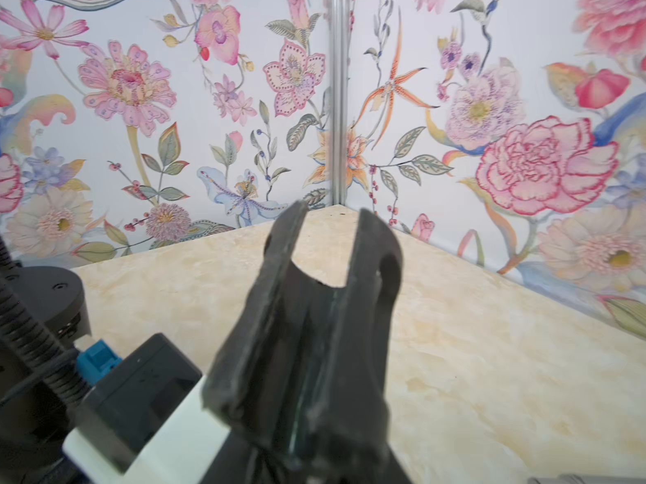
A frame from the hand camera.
<question>what depth is the surface at x=601, y=11 at
No need to be exact.</question>
<answer>33 cm</answer>
<question>I want to know how far the surface at x=102, y=214 is from the camera. No need to be exact.</question>
<answer>51 cm</answer>
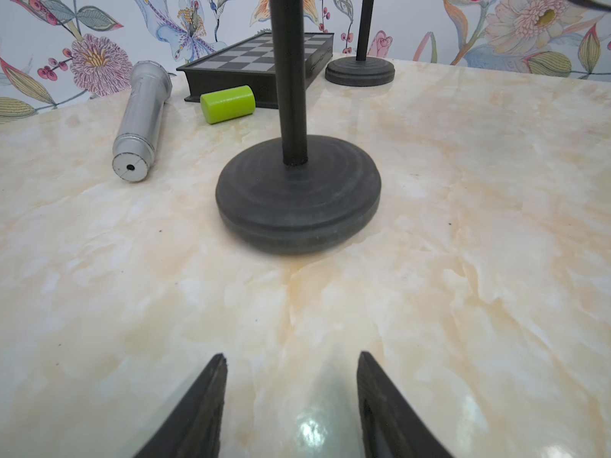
<question>what depth is the green cylinder at pixel x=228, y=104 at
No need to be exact.</question>
<answer>29 cm</answer>
<question>I want to know how far the surface at x=235, y=58 is from the camera. No need to be exact.</question>
<answer>37 cm</answer>
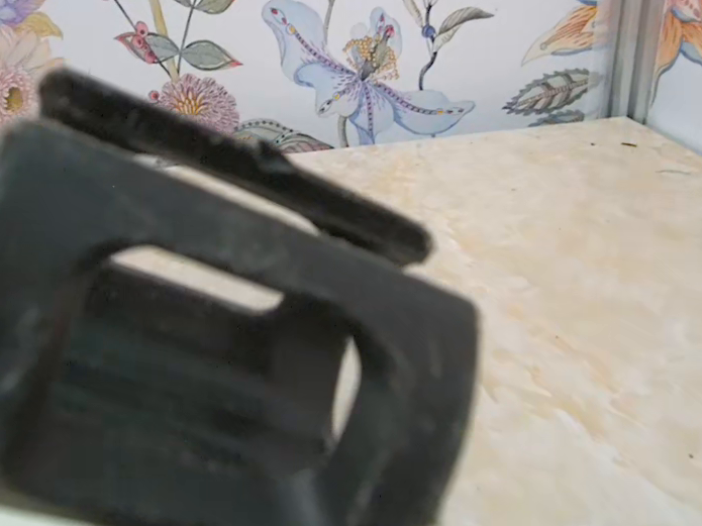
<question>what depth is the surface at x=569, y=173 at
No need to be exact.</question>
<answer>59 cm</answer>
<question>I want to know how far the surface at x=571, y=54 is from the camera. No need to be exact.</question>
<answer>72 cm</answer>
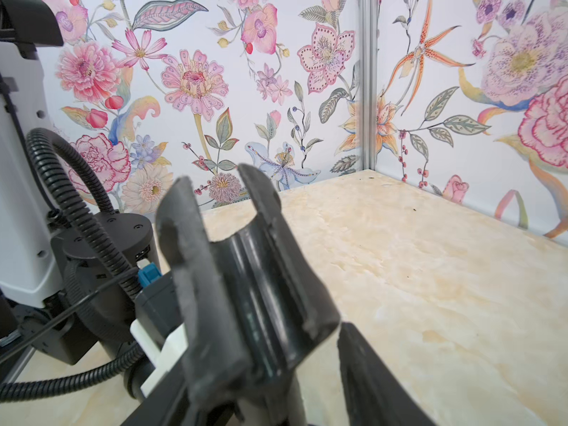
<question>what depth is the surface at x=476, y=174 at
No need to be exact.</question>
<answer>46 cm</answer>
<question>I want to know how far the surface at x=481, y=64 is from the camera. No need to be exact.</question>
<answer>41 cm</answer>
